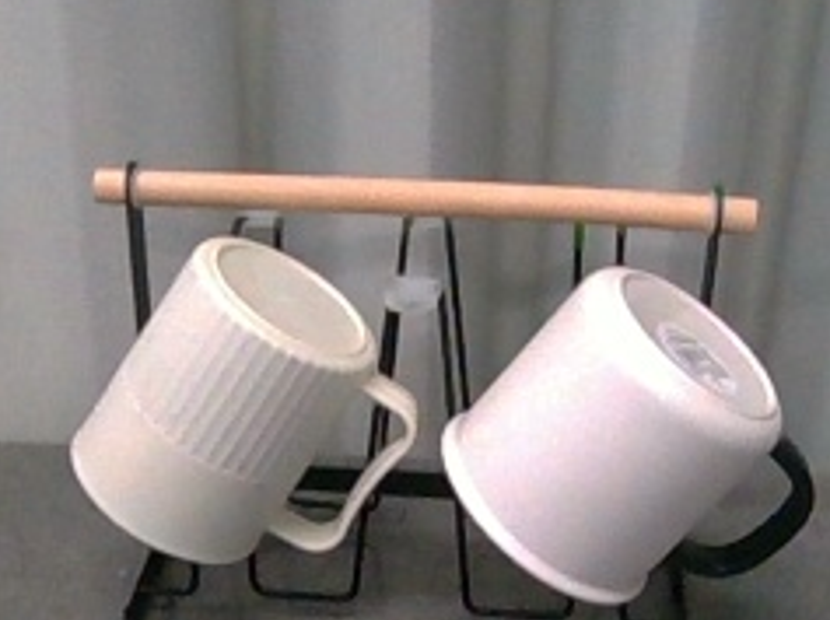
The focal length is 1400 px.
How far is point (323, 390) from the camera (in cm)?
48.4
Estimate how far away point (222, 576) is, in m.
0.598
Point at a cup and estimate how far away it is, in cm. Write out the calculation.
Position in the image: (246, 366)
Opposite edges: (168, 554), (337, 292)
Span in pixels = √((337 - 168)² + (554 - 292)²) = 312 px
Physical span ≈ 11.4 cm
Distance from the camera = focal length · physical span / span in pixels = 1400 · 11.4 / 312 = 51.2 cm
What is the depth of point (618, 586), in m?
0.494
